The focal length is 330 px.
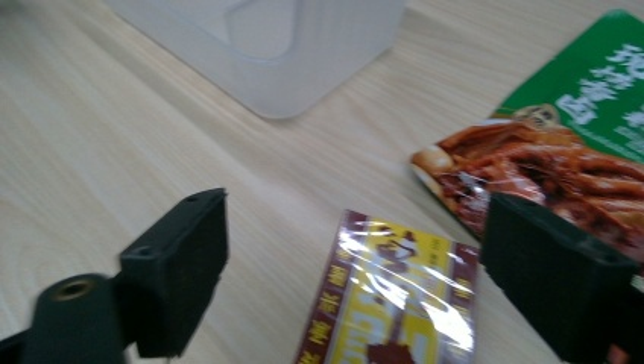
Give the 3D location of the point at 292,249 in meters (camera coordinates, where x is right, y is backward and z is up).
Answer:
(-0.014, -0.159, -0.033)

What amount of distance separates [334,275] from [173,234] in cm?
8.8

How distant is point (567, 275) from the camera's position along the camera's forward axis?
68 millimetres

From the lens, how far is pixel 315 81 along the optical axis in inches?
7.47

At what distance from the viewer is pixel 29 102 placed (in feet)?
0.696

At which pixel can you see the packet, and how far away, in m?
(395, 302), 0.136 m

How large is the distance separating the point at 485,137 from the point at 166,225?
184 mm

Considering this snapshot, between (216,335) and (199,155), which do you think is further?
(199,155)

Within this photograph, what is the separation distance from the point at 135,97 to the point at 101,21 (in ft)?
0.341

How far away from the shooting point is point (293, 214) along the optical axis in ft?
0.558

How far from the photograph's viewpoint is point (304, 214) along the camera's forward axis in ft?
0.558

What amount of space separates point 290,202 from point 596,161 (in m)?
0.169

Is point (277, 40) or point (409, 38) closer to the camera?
point (277, 40)

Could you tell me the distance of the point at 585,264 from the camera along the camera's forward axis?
6.4 centimetres

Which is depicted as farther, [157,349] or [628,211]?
[628,211]

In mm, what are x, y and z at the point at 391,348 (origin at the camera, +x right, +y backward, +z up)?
(27, -128, -65)

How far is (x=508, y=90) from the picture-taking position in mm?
229

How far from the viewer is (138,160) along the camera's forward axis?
18.8cm
